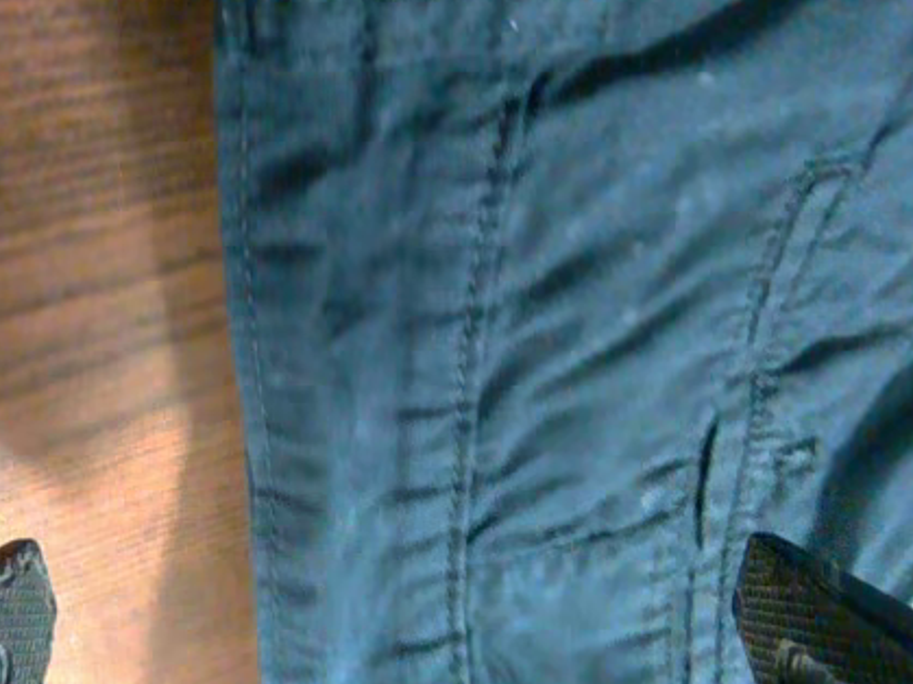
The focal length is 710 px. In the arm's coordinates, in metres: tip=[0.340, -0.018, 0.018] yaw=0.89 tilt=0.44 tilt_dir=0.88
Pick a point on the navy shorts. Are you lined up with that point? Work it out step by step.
Navy shorts: at (661, 179)
Spot straight below the gripper: (314, 444)
Gap right in the image ≈ 0.074 m
Gap up in the image ≈ 0.037 m
Image right, in the arm's axes = (cos(yaw), sin(yaw)) = (cos(0.89), sin(0.89)) = (0.629, 0.777)
Image up, in the arm's axes = (-sin(yaw), cos(yaw)) = (-0.777, 0.629)
Move = gap right × image right + gap up × image up = 0.074 × (0.629, 0.777) + 0.037 × (-0.777, 0.629) = (0.018, 0.081) m
Goal = tip + move = (0.340, -0.018) + (0.018, 0.081) = (0.358, 0.063) m
Distance to move = √(0.018² + 0.081²) = 0.083 m
Lined up (within 0.02 m)? 0.083 ≥ 0.02, so no
